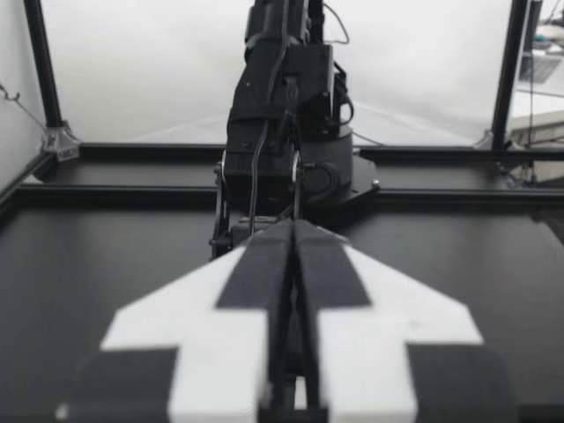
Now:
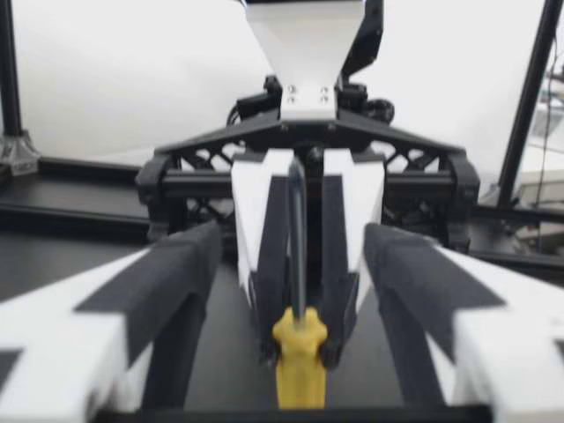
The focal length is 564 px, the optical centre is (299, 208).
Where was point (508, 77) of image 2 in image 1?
[492, 30]
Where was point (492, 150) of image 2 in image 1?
[484, 98]
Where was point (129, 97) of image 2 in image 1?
[152, 82]
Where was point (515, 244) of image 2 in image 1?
[509, 182]
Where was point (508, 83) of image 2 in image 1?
[494, 35]
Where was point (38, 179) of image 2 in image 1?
[81, 162]
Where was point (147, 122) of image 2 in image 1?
[170, 103]
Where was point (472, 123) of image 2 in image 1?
[464, 76]
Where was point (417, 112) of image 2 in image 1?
[413, 70]
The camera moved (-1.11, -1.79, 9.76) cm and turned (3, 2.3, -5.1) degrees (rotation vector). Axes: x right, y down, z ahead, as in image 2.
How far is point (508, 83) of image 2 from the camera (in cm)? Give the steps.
In image 1: (494, 35)
Lens distortion: small
Corrected for the turn = (494, 35) rotated by (-3, -2.3, 5.1) degrees = (479, 85)
Parallax in x = 479 - 508 = -29 px
Pixels from centre = 479 - 299 = 180 px
Depth = (focal length × move right - pixels from centre × move ahead) / parallax = (564 × (-1.11) - 180 × 9.76) / (-29) = (-626.04 - 1756.8) / (-29) = -2382.84 / (-29) = 82.2 cm
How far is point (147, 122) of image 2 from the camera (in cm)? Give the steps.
In image 1: (170, 103)
Lens distortion: small
Corrected for the turn = (170, 103) rotated by (-3, -2.3, 5.1) degrees = (156, 120)
Parallax in x = 156 - 147 = 9 px, too small to triangulate
Depth by eye ≈ 90.4 cm
